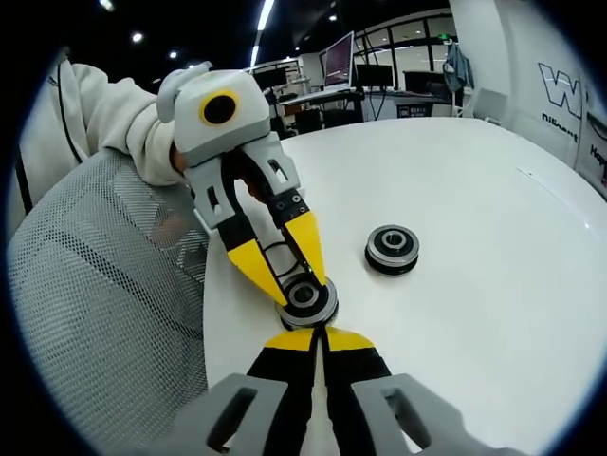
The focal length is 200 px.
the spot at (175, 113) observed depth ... 9.3 cm.
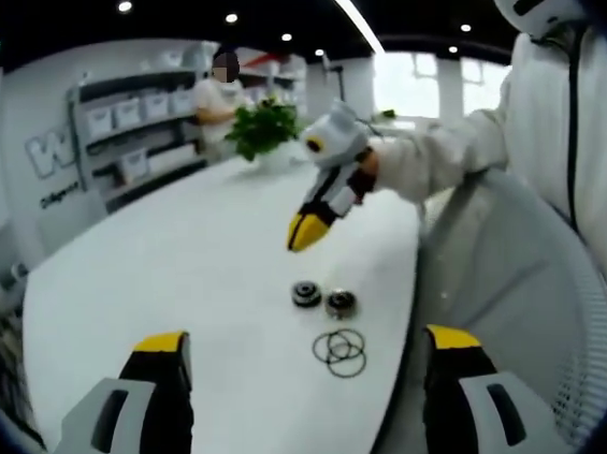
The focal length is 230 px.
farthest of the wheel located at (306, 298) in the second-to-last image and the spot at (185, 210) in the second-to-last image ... The spot at (185, 210) in the second-to-last image.
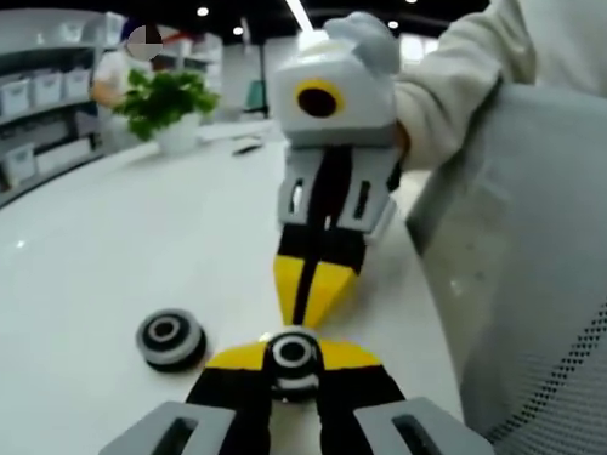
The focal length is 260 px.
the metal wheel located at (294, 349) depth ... 10.4 cm.
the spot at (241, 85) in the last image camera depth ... 421.2 cm.
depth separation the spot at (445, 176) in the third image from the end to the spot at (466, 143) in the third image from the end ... 10.8 cm.
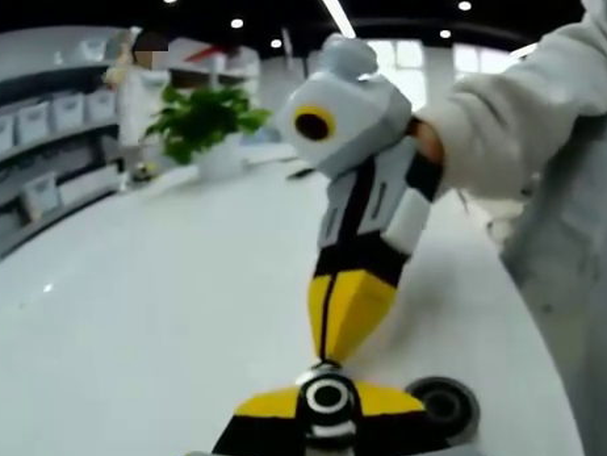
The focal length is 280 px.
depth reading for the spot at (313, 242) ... 31.3 cm.
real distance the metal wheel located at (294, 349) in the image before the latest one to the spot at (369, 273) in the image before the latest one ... 12.1 cm.
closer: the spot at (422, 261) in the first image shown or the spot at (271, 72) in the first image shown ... The spot at (422, 261) in the first image shown.
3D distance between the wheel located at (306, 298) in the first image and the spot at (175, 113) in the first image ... 15.3 cm.
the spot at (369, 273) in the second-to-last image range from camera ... 20.8 cm.
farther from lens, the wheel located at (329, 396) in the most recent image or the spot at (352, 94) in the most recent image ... The spot at (352, 94) in the most recent image.
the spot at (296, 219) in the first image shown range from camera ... 12.9 cm.
